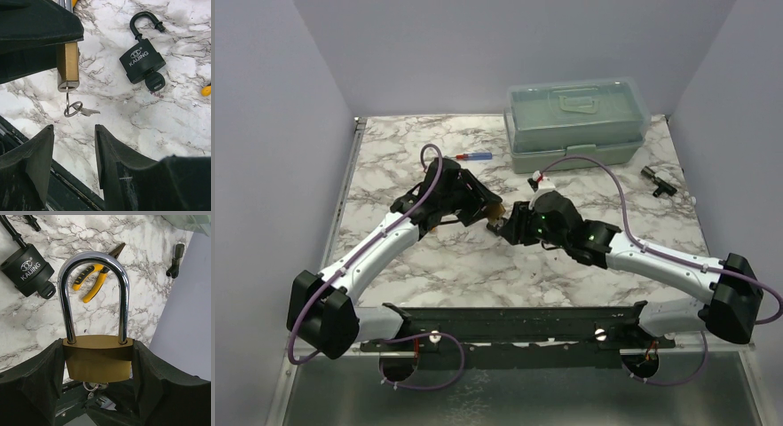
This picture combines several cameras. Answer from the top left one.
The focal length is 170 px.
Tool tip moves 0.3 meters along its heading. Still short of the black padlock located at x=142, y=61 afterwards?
No
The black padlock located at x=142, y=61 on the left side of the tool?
No
